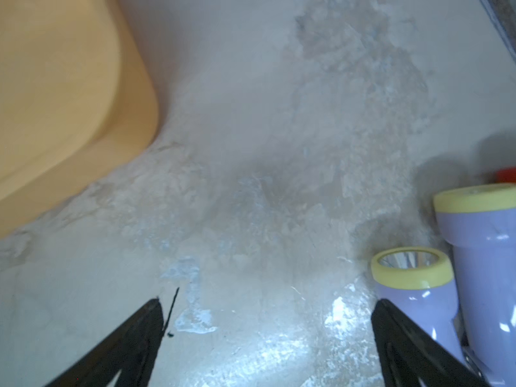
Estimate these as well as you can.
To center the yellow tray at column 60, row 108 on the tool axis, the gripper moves 7.2 inches left and 2.5 inches up.
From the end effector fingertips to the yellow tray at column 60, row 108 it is 9.3 inches.
